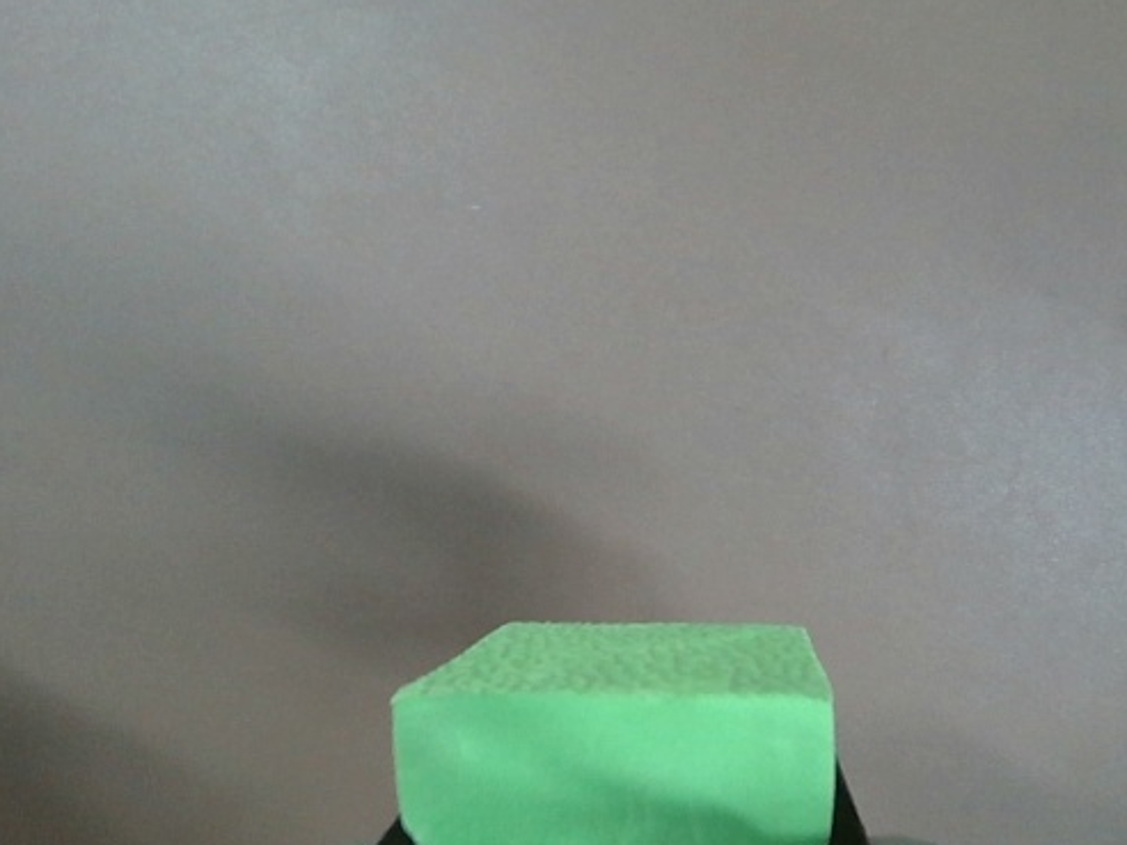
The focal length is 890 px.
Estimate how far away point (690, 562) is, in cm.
32.1
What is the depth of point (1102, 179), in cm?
31.3
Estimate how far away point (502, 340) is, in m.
0.321
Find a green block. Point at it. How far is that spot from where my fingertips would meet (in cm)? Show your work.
Where the fingertips would meet: at (638, 782), depth ≈ 16.4 cm
Green block: at (617, 786), depth ≈ 11.1 cm
Ahead = object depth − fingertip depth = 11.1 − 16.4 = -5.3 cm
Right of the fingertips ≈ 0.1 cm
Down from the fingertips ≈ -1.9 cm
Total distance = √(ahead² + right² + down²) = √((-5.3)² + 0.1² + (-1.9)²) = 5.6 cm
